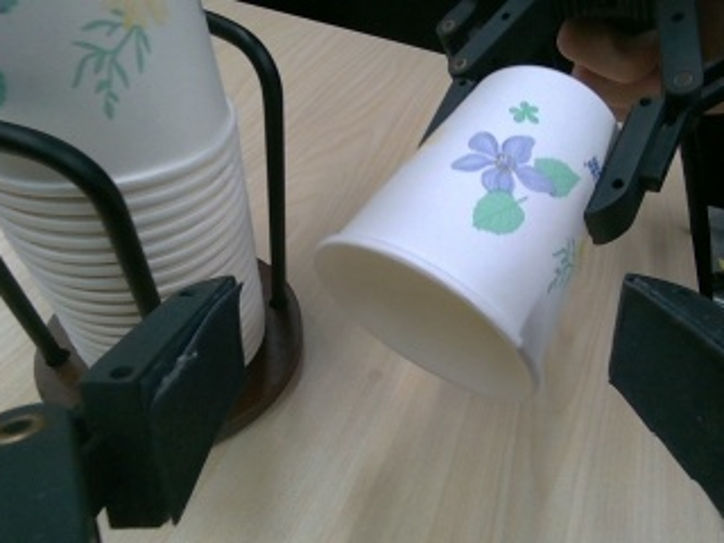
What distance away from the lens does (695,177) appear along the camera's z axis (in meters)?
0.32

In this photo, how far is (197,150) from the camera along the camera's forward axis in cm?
13.3

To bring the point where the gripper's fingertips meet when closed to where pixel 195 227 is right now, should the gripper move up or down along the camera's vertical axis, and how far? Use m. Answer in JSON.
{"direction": "up", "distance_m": 0.020}

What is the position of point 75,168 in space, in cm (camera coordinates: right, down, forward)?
(-6.0, -2.2, 10.5)

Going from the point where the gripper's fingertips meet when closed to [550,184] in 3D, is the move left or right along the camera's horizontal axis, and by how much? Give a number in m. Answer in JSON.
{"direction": "right", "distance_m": 0.034}

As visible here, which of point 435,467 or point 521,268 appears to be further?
point 435,467

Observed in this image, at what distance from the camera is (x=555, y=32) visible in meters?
0.18

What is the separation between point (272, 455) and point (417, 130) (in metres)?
0.28

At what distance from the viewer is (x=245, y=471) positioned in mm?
185

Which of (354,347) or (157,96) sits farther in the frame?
(354,347)

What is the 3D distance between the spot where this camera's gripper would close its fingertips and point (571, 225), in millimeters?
47

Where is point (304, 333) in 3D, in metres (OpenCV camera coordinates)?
(-0.027, 0.029, 0.234)

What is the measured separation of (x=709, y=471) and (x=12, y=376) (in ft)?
0.78

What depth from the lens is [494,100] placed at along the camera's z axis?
0.450 ft

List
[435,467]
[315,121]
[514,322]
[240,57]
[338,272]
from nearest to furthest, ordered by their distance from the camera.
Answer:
[514,322], [338,272], [435,467], [315,121], [240,57]

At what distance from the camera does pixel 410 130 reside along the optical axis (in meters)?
0.39

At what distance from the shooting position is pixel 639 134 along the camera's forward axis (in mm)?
133

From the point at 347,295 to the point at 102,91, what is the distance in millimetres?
75

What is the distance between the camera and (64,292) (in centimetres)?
14.9

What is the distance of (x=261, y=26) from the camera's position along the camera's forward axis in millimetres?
514

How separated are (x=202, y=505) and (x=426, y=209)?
0.14 meters

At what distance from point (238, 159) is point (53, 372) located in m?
0.12

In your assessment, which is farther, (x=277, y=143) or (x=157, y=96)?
(x=277, y=143)

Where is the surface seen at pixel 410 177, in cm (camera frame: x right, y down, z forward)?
(1.3, -2.4, 12.7)

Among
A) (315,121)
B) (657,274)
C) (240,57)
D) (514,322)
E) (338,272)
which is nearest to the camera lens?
(514,322)

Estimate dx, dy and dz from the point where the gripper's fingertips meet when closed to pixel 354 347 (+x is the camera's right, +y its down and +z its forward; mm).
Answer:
(-17, 28, 118)

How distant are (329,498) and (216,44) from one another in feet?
1.45
